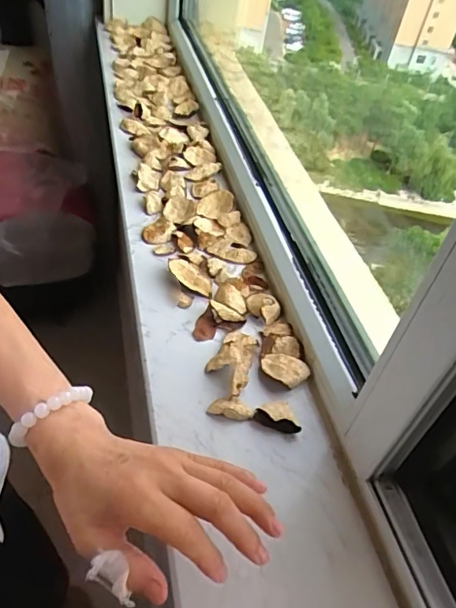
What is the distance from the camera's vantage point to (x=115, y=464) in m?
0.307

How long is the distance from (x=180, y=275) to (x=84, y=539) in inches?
12.15

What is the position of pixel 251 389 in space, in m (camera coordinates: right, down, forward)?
(0.022, 0.081, 0.458)

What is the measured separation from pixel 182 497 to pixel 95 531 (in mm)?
57

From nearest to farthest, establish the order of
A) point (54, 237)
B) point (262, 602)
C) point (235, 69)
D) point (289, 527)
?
1. point (262, 602)
2. point (289, 527)
3. point (235, 69)
4. point (54, 237)

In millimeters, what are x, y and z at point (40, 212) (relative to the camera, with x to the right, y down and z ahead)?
(-521, -253, 1351)

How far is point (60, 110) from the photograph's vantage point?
1449mm

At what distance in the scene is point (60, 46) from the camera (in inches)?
48.58

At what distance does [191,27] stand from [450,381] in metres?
1.015

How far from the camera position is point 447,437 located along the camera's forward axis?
0.343 metres

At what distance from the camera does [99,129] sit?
1215 mm

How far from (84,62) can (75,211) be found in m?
0.409

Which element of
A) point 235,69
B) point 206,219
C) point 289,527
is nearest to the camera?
point 289,527

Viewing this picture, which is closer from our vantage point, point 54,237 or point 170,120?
point 170,120

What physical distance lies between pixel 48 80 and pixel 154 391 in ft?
4.369

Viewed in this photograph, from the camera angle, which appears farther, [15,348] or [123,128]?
[123,128]

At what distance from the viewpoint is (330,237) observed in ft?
2.474

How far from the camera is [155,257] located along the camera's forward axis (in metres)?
0.570

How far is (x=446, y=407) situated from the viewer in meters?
0.328

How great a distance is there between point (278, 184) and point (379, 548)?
17.60 inches

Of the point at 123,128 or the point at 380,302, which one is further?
the point at 123,128

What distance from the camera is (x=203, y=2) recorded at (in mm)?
1155

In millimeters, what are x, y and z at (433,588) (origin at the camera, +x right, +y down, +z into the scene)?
(145, 201, 343)
